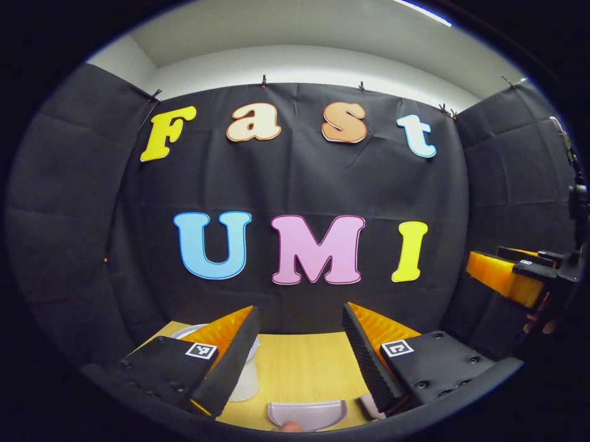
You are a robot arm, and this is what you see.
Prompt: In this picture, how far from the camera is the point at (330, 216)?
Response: 62.9 cm

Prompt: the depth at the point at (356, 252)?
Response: 63.5 cm

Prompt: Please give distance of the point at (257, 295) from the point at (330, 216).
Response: 40.9 cm

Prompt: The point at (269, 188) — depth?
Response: 62.4 cm

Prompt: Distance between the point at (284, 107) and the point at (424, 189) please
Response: 62.8 cm

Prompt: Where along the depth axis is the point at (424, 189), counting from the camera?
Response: 62.5 cm

